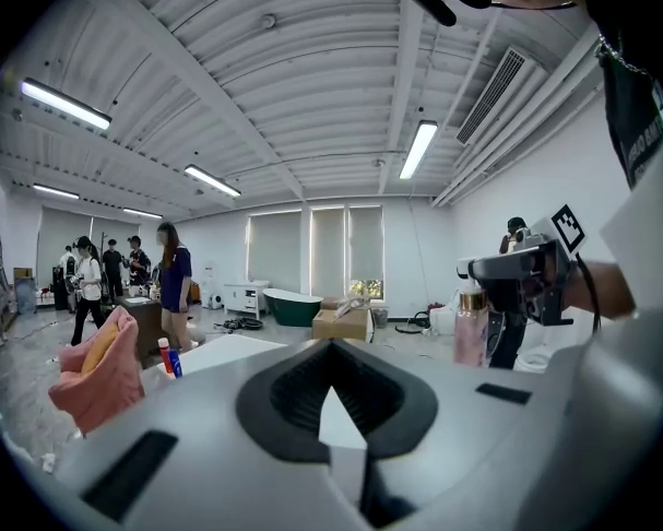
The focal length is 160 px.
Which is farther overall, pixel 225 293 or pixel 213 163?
pixel 225 293

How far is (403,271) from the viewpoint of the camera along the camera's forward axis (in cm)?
335.9

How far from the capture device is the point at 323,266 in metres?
3.713

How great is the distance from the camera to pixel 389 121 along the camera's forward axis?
4.831 feet

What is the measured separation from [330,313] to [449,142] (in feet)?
10.058

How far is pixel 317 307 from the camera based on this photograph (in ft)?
9.655

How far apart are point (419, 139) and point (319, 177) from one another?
1993 mm

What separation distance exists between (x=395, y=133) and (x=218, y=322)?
4332 millimetres

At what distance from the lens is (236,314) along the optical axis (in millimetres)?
3584

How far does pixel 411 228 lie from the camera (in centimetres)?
332.4

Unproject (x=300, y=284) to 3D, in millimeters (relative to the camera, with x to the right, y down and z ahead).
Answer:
(-700, 441, 3703)

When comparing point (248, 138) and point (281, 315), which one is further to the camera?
point (281, 315)

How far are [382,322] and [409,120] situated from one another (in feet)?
10.620

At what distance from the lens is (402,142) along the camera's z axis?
1.826m

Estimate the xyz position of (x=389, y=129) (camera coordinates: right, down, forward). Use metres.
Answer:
(0.700, -1.623, 1.555)

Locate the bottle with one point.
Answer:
(470, 330)

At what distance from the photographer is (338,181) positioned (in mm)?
3120

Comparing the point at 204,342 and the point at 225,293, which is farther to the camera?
the point at 225,293
